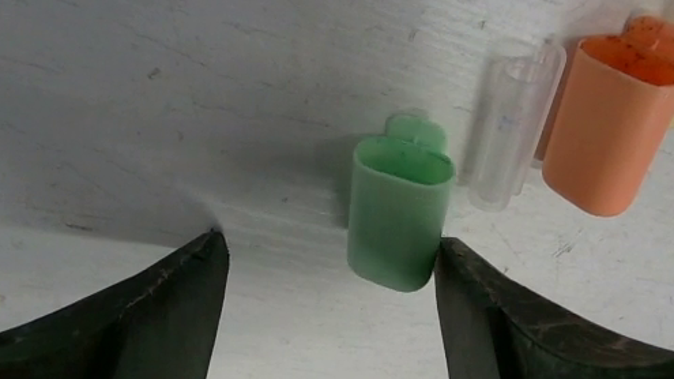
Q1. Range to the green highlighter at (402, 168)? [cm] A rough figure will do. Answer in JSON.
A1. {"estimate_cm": 13}

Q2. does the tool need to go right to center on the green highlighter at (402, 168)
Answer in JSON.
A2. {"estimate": true}

